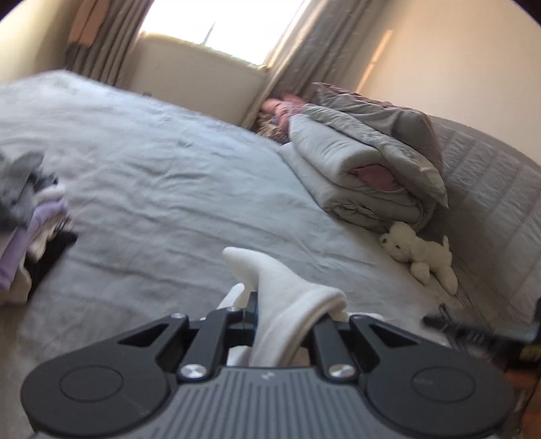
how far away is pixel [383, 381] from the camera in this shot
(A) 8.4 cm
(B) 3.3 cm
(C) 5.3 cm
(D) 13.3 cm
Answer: (C)
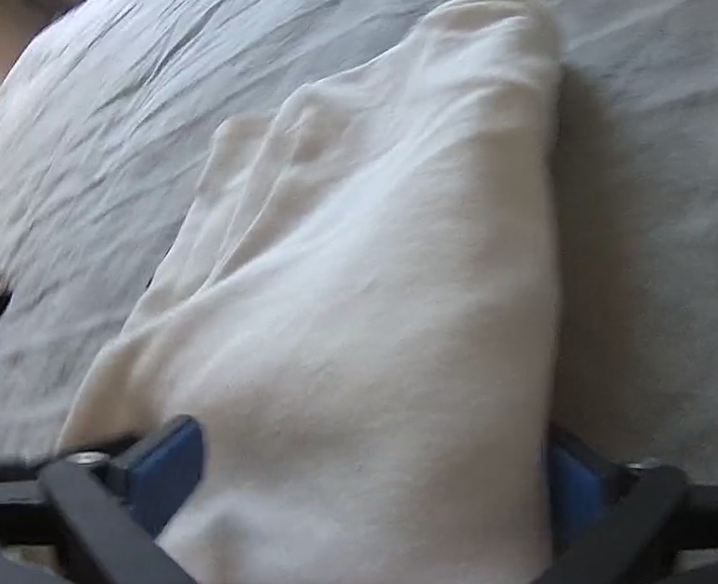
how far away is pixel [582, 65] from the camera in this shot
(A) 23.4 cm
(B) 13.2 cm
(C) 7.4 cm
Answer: (A)
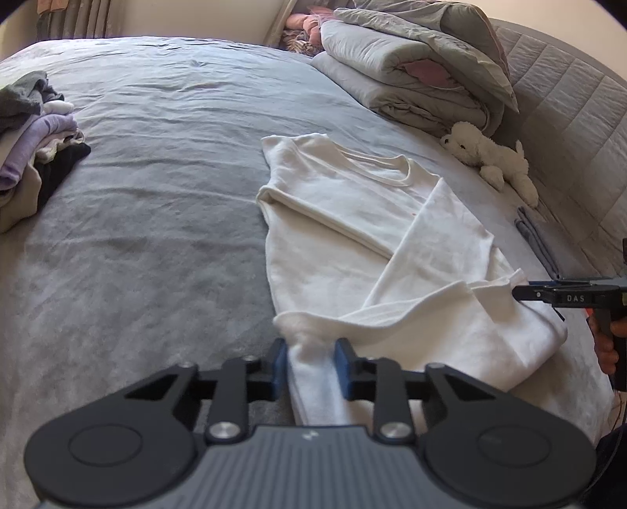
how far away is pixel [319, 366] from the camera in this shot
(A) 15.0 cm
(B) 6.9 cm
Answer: (A)
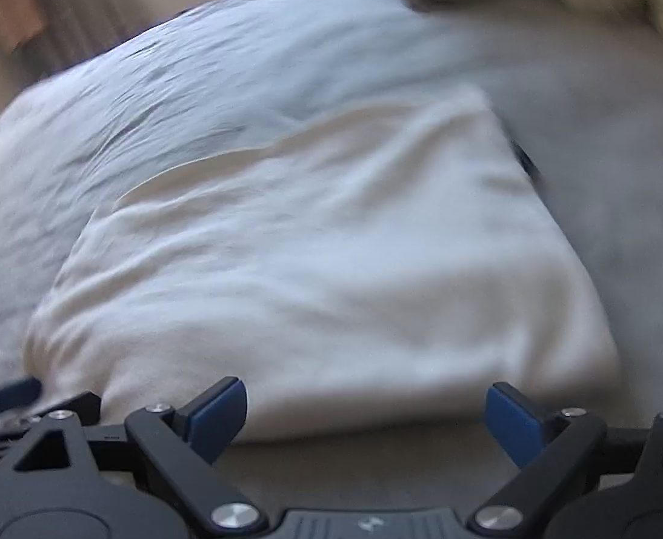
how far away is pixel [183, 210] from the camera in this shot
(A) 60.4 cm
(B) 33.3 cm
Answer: (B)
